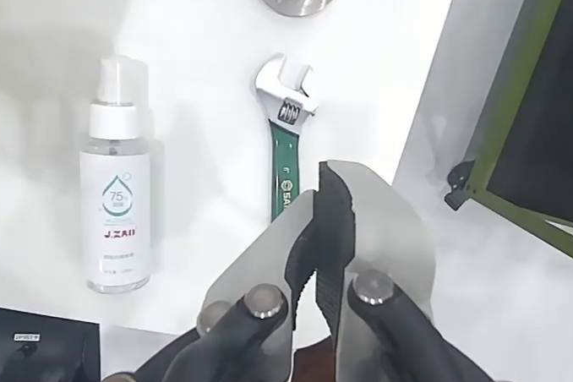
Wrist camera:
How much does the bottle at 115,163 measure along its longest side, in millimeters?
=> Lengthwise, the bottle at 115,163 comes in at around 143 millimetres.
